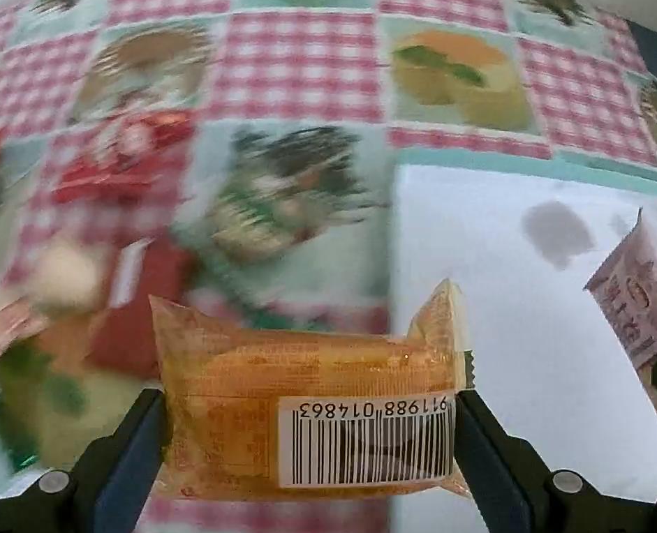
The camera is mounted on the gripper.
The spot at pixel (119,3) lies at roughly 31.6 cm from the camera.
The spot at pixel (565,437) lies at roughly 19.9 cm from the camera.
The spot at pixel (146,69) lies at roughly 29.3 cm from the camera.
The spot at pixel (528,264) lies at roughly 23.7 cm from the camera.
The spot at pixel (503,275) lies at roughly 23.4 cm from the camera.
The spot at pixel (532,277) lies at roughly 23.4 cm from the camera.
